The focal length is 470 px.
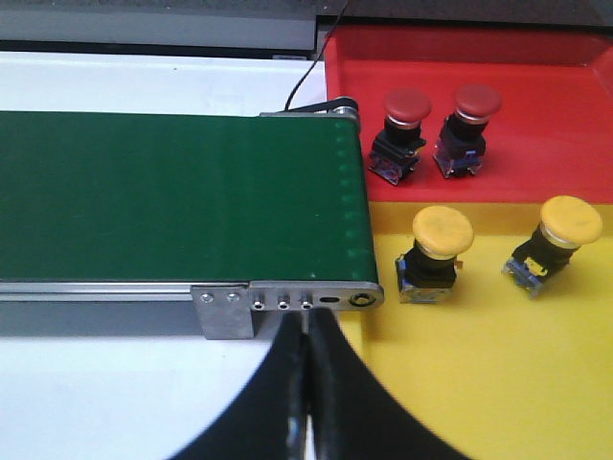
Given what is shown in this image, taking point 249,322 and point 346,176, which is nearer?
point 249,322

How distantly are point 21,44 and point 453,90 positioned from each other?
49.1 centimetres

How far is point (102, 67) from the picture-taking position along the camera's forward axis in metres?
0.524

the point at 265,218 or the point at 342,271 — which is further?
the point at 265,218

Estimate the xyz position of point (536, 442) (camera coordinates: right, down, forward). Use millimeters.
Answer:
(138, 135, 288)

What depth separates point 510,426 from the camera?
0.293m

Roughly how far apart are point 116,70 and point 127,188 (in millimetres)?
266

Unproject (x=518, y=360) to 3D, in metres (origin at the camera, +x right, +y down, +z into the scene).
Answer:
(0.142, 0.095, 0.320)

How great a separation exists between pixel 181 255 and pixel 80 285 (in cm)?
5.8

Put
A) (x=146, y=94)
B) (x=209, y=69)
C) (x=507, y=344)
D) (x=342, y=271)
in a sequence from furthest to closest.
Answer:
(x=209, y=69), (x=146, y=94), (x=507, y=344), (x=342, y=271)

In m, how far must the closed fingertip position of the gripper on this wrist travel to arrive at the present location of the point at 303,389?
0.036

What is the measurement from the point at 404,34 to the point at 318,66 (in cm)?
10.0

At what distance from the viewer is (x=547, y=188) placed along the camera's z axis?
422 millimetres

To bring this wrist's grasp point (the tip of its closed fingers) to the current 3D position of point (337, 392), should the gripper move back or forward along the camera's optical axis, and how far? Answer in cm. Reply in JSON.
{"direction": "back", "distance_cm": 4.0}

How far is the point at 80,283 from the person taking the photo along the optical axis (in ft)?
0.900

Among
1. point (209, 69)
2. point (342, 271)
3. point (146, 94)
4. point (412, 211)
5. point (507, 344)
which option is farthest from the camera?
point (209, 69)

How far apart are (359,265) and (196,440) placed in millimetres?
222

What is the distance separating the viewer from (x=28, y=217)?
0.983 ft

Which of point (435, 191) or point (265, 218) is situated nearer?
point (265, 218)

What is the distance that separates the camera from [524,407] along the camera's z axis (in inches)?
11.82

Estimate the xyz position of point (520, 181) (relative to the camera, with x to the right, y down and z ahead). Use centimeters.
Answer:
(19.1, -3.5, 42.6)

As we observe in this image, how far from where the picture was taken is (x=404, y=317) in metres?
0.339

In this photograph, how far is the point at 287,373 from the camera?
0.273 ft

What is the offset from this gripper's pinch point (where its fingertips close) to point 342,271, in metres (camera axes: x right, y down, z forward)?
(0.019, -0.001, 0.163)

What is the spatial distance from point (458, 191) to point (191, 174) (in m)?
0.233

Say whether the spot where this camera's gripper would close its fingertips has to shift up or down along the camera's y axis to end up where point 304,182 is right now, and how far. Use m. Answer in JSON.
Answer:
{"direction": "up", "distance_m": 0.058}

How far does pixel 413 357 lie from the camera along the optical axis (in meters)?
0.319
